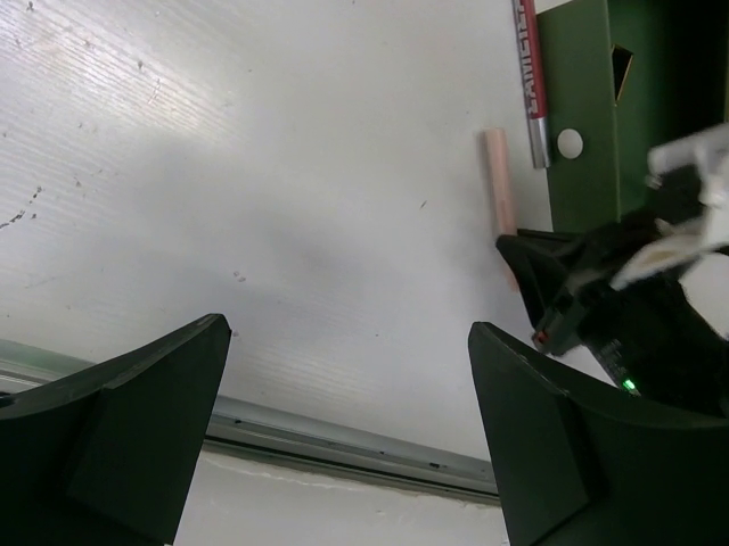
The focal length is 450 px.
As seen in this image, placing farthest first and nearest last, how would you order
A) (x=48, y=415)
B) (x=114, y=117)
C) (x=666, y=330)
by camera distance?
(x=114, y=117), (x=666, y=330), (x=48, y=415)

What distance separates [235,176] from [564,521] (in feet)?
0.815

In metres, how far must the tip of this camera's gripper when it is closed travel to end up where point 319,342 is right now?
0.182

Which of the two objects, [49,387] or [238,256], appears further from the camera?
[238,256]

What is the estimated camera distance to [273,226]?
291 millimetres

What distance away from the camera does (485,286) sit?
372 millimetres

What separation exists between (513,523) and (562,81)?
305 millimetres

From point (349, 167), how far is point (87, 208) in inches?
6.21

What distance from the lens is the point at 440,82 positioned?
0.308 m

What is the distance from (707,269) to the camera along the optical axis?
1.603 feet

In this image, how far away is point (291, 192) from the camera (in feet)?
0.949

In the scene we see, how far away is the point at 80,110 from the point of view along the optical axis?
235 millimetres

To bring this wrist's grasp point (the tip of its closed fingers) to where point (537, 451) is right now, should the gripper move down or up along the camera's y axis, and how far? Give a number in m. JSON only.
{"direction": "down", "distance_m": 0.020}

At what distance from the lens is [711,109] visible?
39.0 centimetres

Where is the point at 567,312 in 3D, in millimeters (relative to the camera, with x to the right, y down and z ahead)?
(111, 19, 243)

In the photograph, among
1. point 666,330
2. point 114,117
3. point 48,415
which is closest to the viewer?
point 48,415

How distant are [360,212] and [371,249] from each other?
2.9 cm

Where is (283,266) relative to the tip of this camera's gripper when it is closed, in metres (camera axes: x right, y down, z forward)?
(-0.049, -0.024, 0.151)

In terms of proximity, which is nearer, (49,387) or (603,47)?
(49,387)

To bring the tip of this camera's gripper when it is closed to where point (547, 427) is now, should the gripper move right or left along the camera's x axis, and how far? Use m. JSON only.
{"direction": "right", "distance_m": 0.042}

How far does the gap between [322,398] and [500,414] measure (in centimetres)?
23.9

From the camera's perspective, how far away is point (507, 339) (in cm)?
12.2

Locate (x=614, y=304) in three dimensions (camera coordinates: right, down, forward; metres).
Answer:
(0.133, 0.014, 0.236)

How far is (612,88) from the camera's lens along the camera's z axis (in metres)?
0.283

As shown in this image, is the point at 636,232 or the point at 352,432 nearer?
the point at 636,232

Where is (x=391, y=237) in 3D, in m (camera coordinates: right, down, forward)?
(0.019, -0.029, 0.326)

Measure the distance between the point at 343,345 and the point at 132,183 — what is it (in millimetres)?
176
